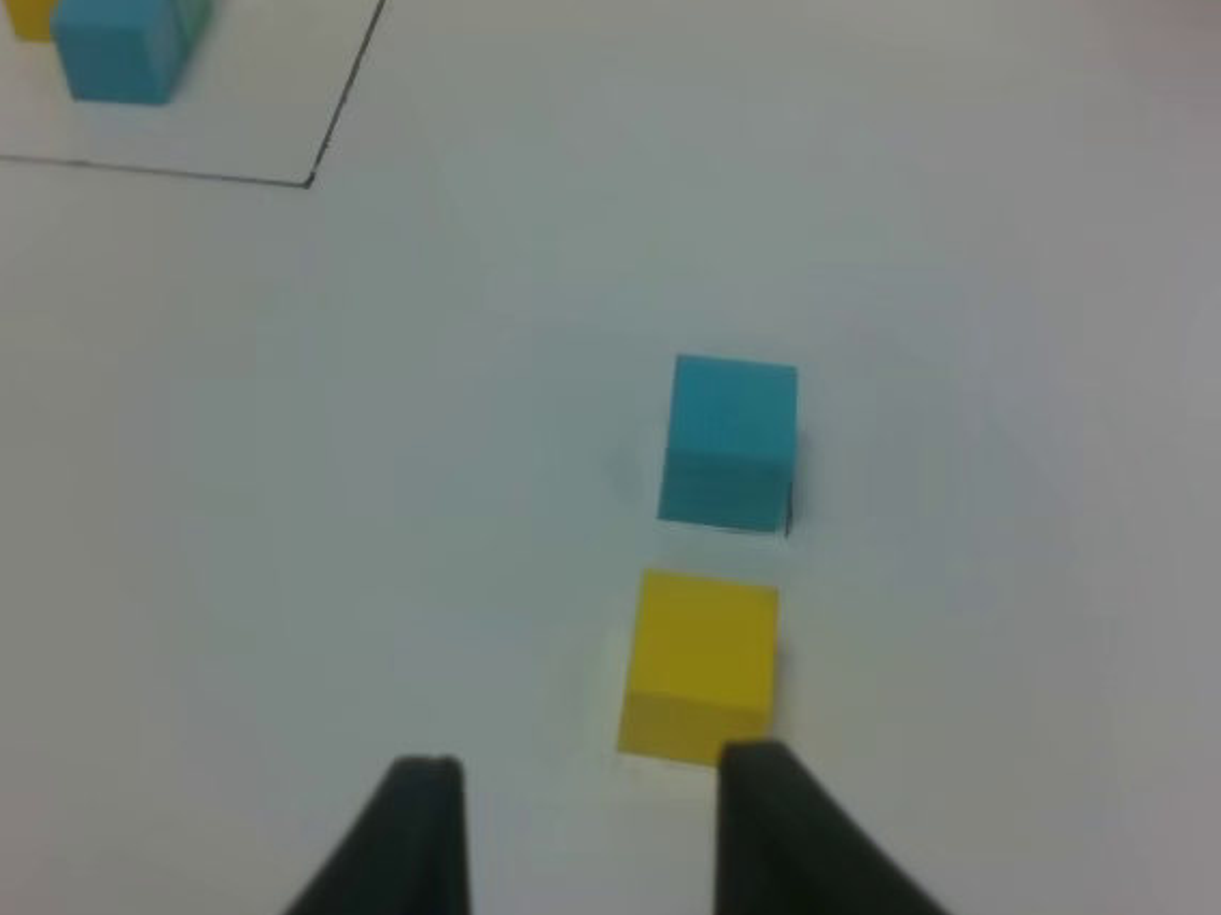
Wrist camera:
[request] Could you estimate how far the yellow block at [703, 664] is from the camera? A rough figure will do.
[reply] 36 centimetres
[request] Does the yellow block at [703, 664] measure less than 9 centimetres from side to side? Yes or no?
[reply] Yes
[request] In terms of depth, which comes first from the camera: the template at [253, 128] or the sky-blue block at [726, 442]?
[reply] The sky-blue block
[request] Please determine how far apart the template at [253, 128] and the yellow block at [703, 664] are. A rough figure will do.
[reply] 35 centimetres
